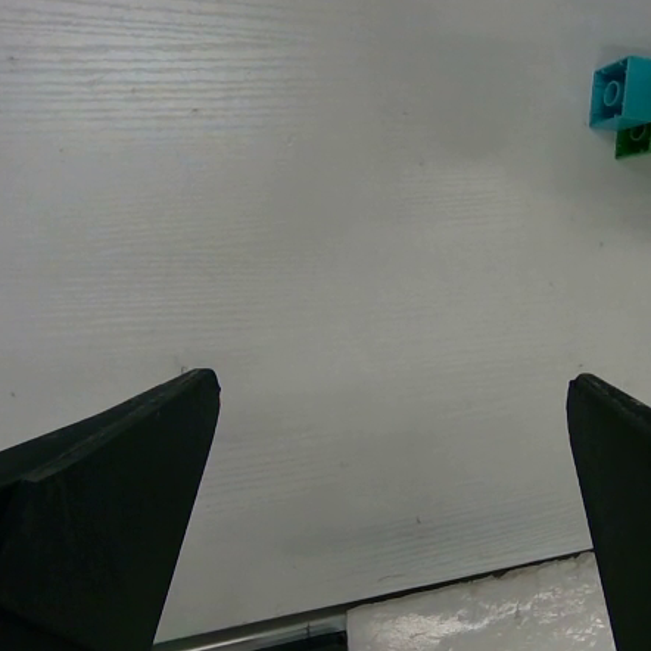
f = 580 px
With sorted(objs, key=lambda o: -o.x), would the green lego at (648, 139) appear after or before a detection at the image's centre column? Answer: before
To push the green lego at (648, 139) toward the gripper, which side of it should your hand go on, right or left, as seen from the camera? Answer: right
